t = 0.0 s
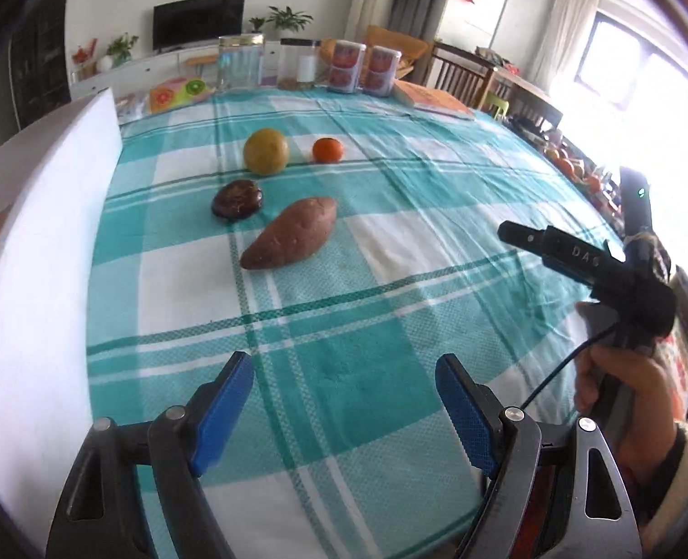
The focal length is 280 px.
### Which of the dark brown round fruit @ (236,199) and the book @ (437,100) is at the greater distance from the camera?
the book

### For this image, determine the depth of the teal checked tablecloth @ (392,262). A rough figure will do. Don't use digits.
nine inches

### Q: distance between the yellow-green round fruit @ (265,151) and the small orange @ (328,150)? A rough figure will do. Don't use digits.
three inches

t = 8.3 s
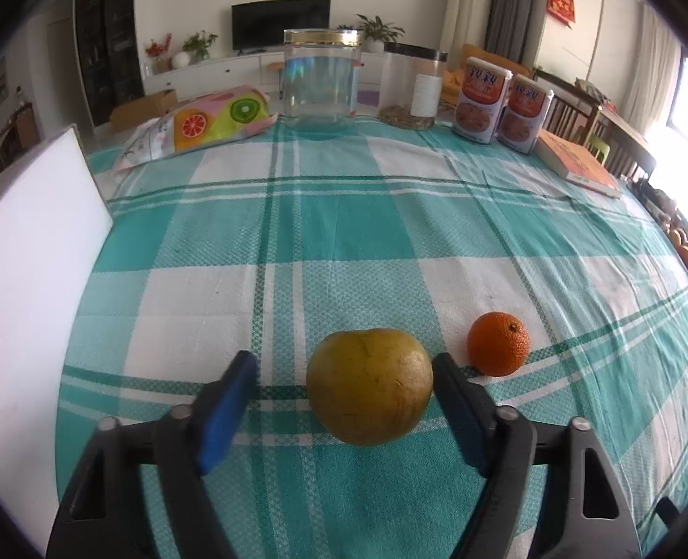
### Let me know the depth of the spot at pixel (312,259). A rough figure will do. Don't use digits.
seven inches

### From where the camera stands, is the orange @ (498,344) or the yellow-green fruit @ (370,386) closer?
the yellow-green fruit

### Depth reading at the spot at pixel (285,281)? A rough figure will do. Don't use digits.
six inches

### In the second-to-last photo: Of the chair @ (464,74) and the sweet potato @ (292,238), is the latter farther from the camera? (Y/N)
N

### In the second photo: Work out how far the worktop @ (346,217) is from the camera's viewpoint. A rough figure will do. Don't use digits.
eight inches

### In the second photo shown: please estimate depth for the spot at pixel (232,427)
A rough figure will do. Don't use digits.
three inches

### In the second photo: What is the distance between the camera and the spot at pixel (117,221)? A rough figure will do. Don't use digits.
seven inches

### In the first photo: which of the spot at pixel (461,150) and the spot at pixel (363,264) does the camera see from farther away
the spot at pixel (461,150)

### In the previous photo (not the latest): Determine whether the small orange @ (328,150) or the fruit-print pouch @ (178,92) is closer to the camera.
the small orange

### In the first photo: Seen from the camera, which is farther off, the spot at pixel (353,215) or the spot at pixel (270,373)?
the spot at pixel (353,215)

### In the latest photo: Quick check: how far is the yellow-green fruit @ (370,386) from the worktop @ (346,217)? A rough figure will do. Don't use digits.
five inches

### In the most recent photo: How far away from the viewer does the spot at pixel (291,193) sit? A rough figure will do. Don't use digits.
eight inches

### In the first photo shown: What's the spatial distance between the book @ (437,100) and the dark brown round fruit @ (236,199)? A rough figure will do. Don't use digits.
twenty-three inches

